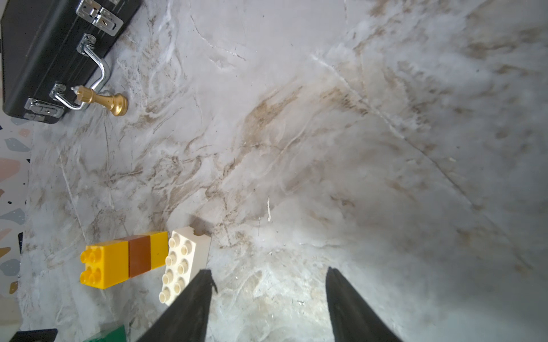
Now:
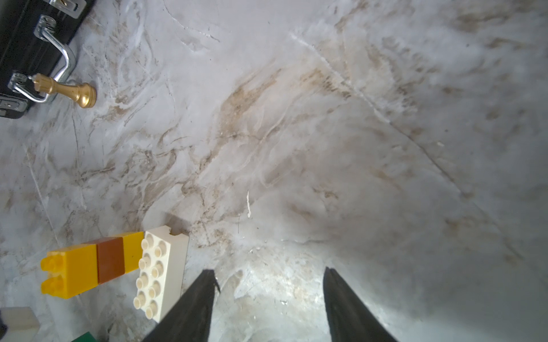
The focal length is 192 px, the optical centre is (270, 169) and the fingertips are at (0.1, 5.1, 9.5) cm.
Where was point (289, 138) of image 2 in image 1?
[309, 149]
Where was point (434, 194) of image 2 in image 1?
[447, 205]
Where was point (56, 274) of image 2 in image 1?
[94, 266]
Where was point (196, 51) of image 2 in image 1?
[223, 67]
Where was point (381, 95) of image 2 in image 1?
[396, 113]
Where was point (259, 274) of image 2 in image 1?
[278, 275]
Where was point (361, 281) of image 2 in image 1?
[376, 285]
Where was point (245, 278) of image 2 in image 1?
[264, 278]
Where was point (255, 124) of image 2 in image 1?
[277, 135]
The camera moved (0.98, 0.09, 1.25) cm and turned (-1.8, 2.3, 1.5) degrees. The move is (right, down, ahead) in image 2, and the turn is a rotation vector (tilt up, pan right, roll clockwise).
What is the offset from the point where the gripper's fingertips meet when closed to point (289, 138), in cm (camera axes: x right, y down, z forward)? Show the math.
In image 1: (309, 149)
Lens distortion: small
Without the rotation = (309, 149) rotated by (1.8, -2.3, -1.5) degrees = (301, 142)
Disparity in x = 301 − 289 = 12 px
Pixels from centre = 301 − 270 = 31 px
Depth = (focal length × move right − pixels from centre × move ahead) / disparity = (192 × 0.98 − 31 × 1.25) / 12 = (188.16 − 38.75) / 12 = 149.41 / 12 = 12.5 cm
Right of the camera = (x − centre x) × depth / focal length = (289 − 270) × 12.5 / 192 = 1.2 cm
Down from the camera = (y − centre y) × depth / focal length = (138 − 169) × 12.5 / 192 = -2.0 cm
From the fingertips = (right, down, depth) − fingertips = (1.2, -2.0, 12.5) − (0.1, 5.1, 9.5) = (1.1, -7.1, 3.0) cm
Between the fingers? no
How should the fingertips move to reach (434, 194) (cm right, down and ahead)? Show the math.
In image 1: (447, 205)
Lens distortion: small
Without the rotation = (447, 205) rotated by (1.8, -2.3, -1.5) degrees = (433, 193)
Disparity in x = 433 − 434 = -1 px, too small to triangulate
Estimated depth ≈ 9.9 cm
Right of the camera = (x − centre x) × depth / focal length = (434 − 270) × 9.9 / 192 = 8.5 cm
Down from the camera = (y − centre y) × depth / focal length = (194 − 169) × 9.9 / 192 = 1.3 cm
From the fingertips = (right, down, depth) − fingertips = (8.5, 1.3, 9.9) − (0.1, 5.1, 9.5) = (8.4, -3.8, 0.4) cm
Between the fingers? no
